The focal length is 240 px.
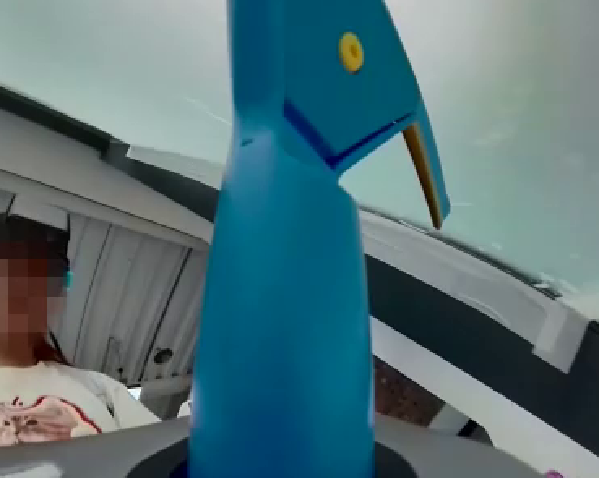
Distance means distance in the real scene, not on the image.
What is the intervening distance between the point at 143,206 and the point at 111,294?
87.0 cm

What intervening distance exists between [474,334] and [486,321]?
0.019 metres

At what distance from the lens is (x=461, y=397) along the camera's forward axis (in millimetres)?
853

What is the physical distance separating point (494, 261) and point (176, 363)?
125.83 inches

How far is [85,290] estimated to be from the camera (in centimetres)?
149.3

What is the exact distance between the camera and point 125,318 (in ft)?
6.032

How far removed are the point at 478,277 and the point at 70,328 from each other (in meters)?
2.459

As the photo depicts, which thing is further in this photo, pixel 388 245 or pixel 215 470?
pixel 388 245

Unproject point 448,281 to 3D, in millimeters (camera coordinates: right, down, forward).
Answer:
(168, 43, 252)

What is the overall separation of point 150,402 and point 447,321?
3.434m

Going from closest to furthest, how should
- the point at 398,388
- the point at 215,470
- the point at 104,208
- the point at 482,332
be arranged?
the point at 215,470
the point at 482,332
the point at 104,208
the point at 398,388

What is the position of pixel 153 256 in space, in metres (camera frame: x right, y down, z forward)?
(-1.260, 0.127, 1.916)

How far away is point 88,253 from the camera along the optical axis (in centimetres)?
146.3

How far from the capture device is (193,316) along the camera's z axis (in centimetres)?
250.8

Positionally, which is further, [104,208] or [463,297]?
[104,208]

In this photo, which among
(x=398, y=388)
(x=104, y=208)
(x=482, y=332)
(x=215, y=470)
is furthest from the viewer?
(x=398, y=388)

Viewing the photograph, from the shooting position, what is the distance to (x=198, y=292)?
2.444 meters

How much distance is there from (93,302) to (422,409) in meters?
2.968

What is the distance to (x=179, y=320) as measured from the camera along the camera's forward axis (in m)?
2.348

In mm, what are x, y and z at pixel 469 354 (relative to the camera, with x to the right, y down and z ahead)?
(195, 123, 229)

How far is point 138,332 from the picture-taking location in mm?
1983

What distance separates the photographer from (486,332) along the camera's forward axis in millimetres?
222
